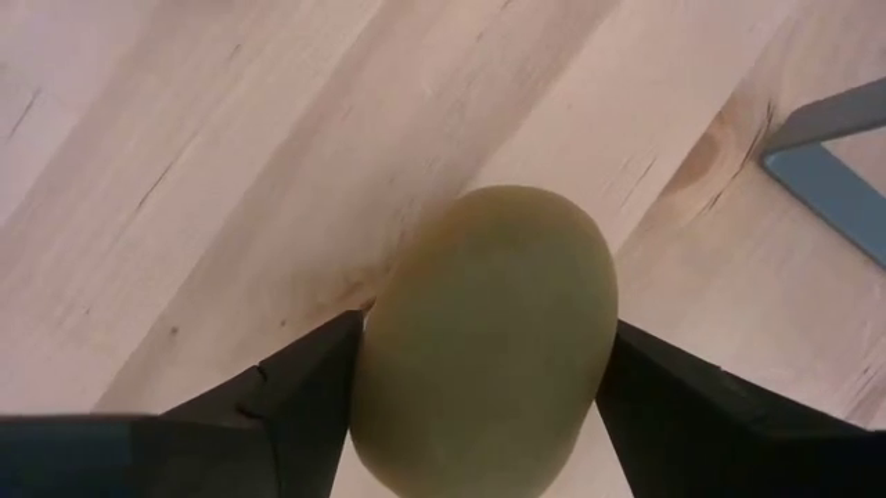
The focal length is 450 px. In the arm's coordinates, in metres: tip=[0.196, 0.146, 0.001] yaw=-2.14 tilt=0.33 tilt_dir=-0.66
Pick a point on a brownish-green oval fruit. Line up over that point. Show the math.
Brownish-green oval fruit: pixel (483, 332)
Where the gripper would land: (482, 328)
Gap right in the picture: about -0.004 m
Gap up in the picture: about 0.005 m
Picture right, in the arm's axes = (cos(yaw), sin(yaw)) = (cos(-2.14), sin(-2.14)) = (-0.539, -0.842)
Picture up, in the arm's axes = (-sin(yaw), cos(yaw)) = (0.842, -0.539)
Move = gap right * picture right + gap up * picture up = -0.004 * (-0.539, -0.842) + 0.005 * (0.842, -0.539) = (0.006, 0.001) m
Target = tip + move = (0.196, 0.146) + (0.006, 0.001) = (0.202, 0.147) m
Length of the move = sqrt(0.006^2 + 0.001^2) = 0.006 m
Lined up already (within 0.02 m)? 0.006 < 0.02, so yes
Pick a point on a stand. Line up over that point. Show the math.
Stand: pixel (831, 158)
Where the gripper would land: (482, 328)
Gap right in the picture: about 0.100 m
Gap up in the picture: about 0.045 m
Picture right, in the arm's axes = (cos(yaw), sin(yaw)) = (cos(-2.14), sin(-2.14)) = (-0.539, -0.842)
Picture up, in the arm's axes = (-sin(yaw), cos(yaw)) = (0.842, -0.539)
Move = gap right * picture right + gap up * picture up = 0.100 * (-0.539, -0.842) + 0.045 * (0.842, -0.539) = (-0.016, -0.108) m
Target = tip + move = (0.196, 0.146) + (-0.016, -0.108) = (0.180, 0.038) m
Length of the move = sqrt((-0.016)^2 + (-0.108)^2) = 0.109 m
Lined up already (within 0.02 m)? 0.109 >= 0.02, so no
